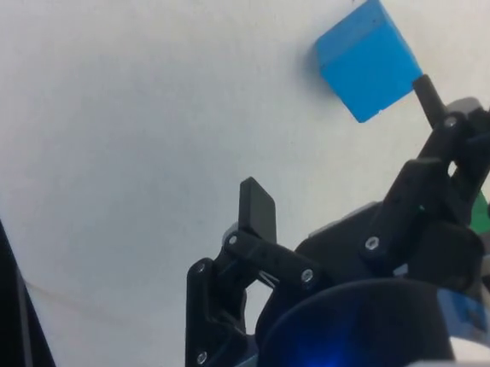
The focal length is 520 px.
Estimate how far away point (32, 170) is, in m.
0.438
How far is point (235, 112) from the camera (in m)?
0.401
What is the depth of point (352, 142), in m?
0.415
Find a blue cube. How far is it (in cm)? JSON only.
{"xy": [367, 58], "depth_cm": 31.9}
